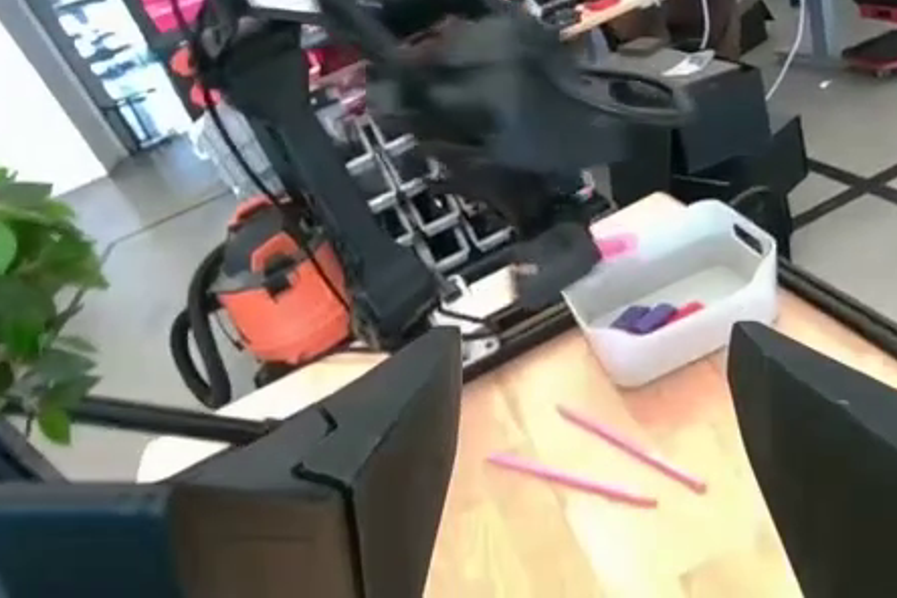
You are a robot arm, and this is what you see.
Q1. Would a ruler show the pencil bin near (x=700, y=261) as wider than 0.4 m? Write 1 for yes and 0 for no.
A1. 0

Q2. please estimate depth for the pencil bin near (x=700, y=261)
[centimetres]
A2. 72.5 cm.

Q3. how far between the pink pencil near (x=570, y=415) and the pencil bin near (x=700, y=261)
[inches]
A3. 9.2 in.

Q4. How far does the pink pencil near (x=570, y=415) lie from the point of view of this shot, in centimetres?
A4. 61.5 cm.

